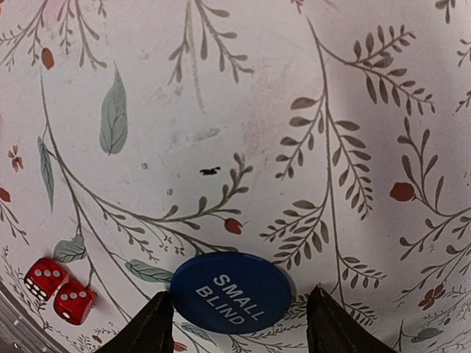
Which of the two, the red die at pixel (46, 276) or the blue disc, is closer to the fingers of the gripper?
the blue disc
